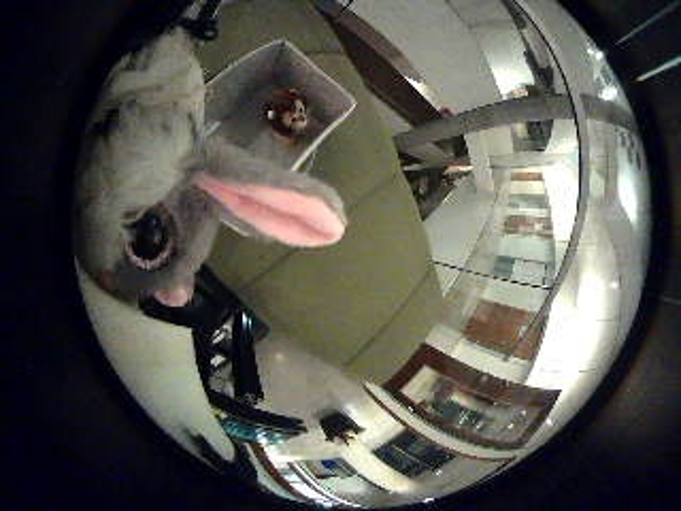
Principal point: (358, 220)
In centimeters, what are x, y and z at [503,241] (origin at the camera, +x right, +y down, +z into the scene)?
(336.4, 58.1, 286.8)

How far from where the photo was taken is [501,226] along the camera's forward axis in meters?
3.082

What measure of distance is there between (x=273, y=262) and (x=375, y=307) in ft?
1.497

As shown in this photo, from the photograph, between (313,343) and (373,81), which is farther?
(373,81)

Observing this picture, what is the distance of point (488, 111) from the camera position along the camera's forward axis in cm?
279.1

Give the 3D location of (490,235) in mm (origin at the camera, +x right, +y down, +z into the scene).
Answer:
(3010, 424, 2979)

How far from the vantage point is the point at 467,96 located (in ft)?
9.766

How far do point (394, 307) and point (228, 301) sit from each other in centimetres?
69.4

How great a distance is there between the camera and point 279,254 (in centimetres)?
40.7

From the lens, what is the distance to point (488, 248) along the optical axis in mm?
2757

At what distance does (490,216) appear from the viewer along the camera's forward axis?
3387 mm

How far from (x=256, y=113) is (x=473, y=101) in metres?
5.041

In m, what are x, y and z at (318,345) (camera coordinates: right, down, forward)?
(-0.153, 0.477, 0.473)

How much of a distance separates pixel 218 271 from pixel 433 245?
12.192 feet

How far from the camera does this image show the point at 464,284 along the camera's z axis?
2.293 m

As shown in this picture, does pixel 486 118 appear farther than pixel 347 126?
Yes

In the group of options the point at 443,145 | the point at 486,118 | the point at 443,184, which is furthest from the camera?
the point at 443,184

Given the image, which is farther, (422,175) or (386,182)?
(422,175)

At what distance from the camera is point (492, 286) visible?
2312 millimetres

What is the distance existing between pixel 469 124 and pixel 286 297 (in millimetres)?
5172

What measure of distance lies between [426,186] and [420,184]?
12.31 inches

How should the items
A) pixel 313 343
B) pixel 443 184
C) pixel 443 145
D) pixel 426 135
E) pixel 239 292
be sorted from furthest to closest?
pixel 443 184 > pixel 443 145 > pixel 426 135 > pixel 313 343 > pixel 239 292

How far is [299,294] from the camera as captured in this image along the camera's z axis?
17.22 inches
